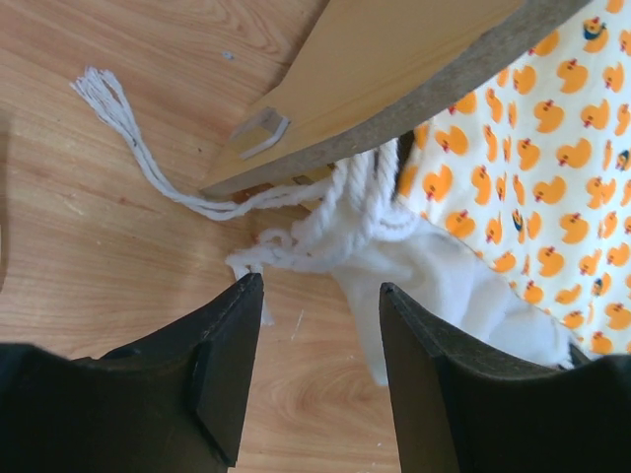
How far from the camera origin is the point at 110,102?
19.5 cm

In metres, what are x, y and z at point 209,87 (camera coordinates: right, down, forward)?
(-0.066, -0.090, 0.226)

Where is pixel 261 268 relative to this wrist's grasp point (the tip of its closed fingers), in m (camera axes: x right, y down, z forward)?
(-0.036, -0.001, 0.090)

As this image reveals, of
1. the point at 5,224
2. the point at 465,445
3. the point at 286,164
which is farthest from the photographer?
the point at 5,224

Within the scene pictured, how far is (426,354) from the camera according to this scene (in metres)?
0.08

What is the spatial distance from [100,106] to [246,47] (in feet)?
0.32

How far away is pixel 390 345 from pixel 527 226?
0.13 metres

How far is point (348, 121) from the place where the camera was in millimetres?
106

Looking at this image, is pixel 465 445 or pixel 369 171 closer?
pixel 465 445

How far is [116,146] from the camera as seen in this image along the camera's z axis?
198 mm

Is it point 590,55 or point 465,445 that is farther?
point 590,55

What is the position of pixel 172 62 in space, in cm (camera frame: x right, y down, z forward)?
(-8.4, -10.0, 21.4)

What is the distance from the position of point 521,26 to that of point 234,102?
0.624 feet

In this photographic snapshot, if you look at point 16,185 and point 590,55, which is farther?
point 590,55

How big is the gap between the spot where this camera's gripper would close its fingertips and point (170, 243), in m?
0.11

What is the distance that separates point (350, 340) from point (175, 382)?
0.23 meters

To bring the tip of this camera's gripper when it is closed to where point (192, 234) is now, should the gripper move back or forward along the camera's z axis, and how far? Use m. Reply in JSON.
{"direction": "forward", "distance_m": 0.070}

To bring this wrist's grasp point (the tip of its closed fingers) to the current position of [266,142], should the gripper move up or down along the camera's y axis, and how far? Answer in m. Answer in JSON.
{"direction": "up", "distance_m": 0.056}

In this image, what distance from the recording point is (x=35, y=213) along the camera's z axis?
17.9cm

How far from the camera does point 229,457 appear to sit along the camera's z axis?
0.10 m

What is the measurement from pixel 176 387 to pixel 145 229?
16.2 cm

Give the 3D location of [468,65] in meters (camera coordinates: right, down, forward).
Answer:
(0.031, -0.037, 0.081)

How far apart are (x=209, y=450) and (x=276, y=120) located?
110 mm

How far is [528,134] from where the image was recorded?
0.21 metres

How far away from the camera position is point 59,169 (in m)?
0.18

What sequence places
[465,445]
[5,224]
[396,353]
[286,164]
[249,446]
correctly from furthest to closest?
[249,446] → [5,224] → [286,164] → [396,353] → [465,445]

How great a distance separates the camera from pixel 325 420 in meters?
0.27
